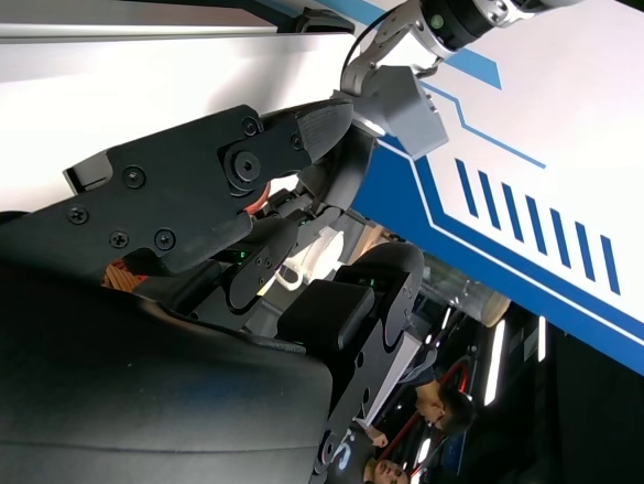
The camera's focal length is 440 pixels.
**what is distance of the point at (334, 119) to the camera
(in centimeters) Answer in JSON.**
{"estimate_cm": 10.7}

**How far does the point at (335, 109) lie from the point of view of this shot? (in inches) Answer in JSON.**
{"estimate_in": 4.2}

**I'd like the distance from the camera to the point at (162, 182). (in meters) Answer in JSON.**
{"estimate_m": 0.075}

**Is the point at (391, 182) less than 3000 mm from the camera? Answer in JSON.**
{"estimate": true}

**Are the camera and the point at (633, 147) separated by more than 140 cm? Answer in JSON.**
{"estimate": false}

